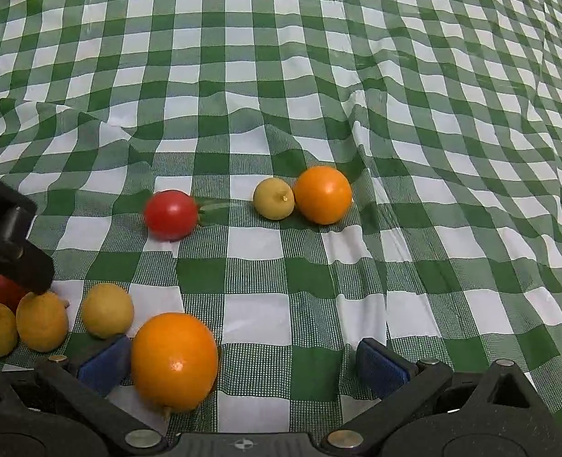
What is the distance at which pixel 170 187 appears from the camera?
23.5 cm

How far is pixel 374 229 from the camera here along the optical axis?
0.734 ft

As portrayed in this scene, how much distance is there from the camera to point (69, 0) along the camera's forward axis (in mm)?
310

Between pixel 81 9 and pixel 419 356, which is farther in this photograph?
pixel 81 9

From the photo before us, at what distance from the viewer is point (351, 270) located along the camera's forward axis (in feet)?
0.63

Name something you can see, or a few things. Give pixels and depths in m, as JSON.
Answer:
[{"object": "checked bench cloth", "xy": [295, 89], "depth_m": 0.332}, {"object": "orange", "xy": [174, 361], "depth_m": 0.110}]

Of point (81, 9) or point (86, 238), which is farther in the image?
point (81, 9)

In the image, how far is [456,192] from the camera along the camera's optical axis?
26.4 cm

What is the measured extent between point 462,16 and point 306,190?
0.43 m

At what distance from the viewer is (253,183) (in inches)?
9.86

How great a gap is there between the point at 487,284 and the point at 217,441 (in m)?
0.20

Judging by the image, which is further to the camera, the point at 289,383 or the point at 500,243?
the point at 500,243

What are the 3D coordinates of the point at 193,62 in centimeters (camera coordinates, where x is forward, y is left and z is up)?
(34.1, 9.2, 18.6)

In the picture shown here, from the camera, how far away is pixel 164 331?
0.12 m

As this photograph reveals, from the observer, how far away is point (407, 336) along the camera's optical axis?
15.7 cm

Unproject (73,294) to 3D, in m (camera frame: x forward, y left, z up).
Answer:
(0.156, 0.110, -0.034)

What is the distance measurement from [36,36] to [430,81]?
0.49 metres

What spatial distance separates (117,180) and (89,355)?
17.3cm
